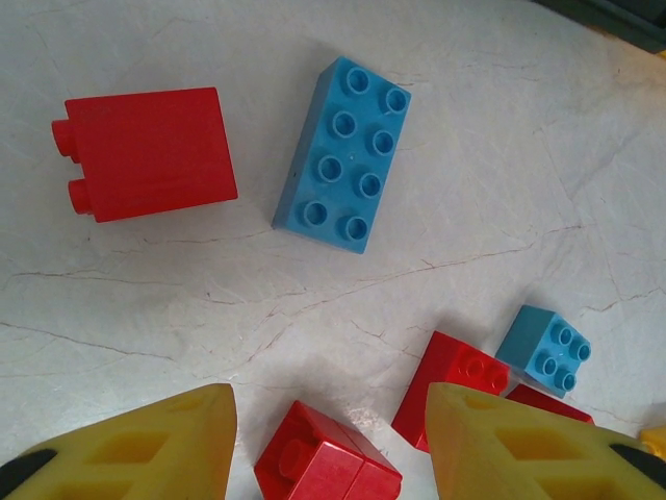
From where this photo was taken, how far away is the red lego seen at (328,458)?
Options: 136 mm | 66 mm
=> 136 mm
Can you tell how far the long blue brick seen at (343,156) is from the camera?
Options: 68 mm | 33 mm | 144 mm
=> 144 mm
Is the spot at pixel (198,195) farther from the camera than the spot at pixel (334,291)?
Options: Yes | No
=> No
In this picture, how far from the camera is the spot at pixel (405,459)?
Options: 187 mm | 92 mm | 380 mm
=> 187 mm
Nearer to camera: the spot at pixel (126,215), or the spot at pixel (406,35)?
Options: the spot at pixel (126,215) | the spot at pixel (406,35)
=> the spot at pixel (126,215)
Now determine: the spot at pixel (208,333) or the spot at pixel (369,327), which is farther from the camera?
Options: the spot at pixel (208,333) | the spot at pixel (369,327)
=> the spot at pixel (369,327)
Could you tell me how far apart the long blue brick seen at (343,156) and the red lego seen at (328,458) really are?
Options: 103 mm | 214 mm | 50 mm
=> 103 mm
